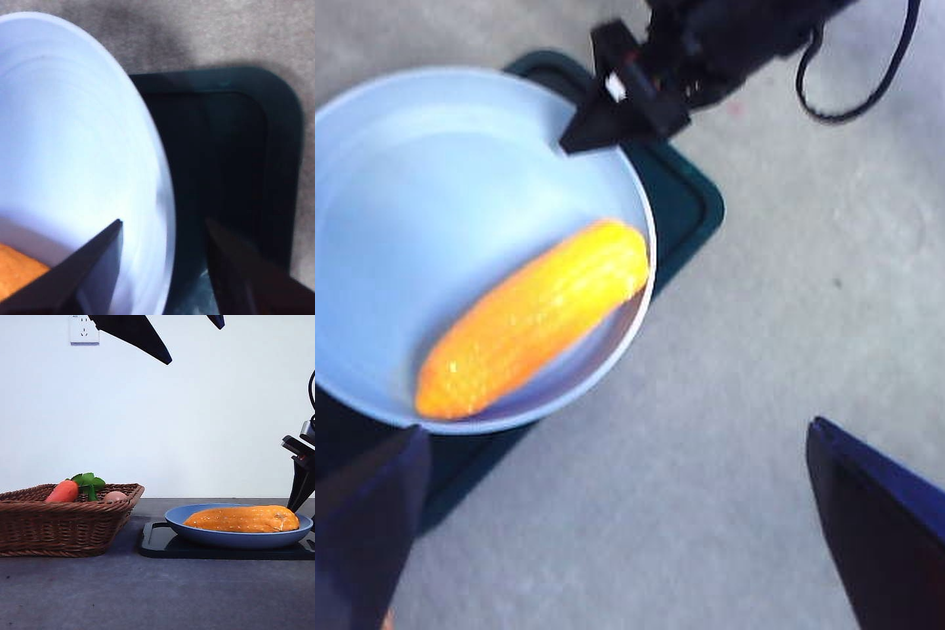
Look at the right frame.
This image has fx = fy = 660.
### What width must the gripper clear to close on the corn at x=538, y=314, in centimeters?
Best guess: 4.6 cm.

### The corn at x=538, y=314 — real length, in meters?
Around 0.139 m, longest side.

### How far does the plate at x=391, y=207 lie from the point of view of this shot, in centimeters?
Looks like 36.9 cm.

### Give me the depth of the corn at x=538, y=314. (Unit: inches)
It's about 12.6 in away.

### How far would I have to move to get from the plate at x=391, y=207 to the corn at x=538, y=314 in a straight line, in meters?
About 0.115 m, straight-line.

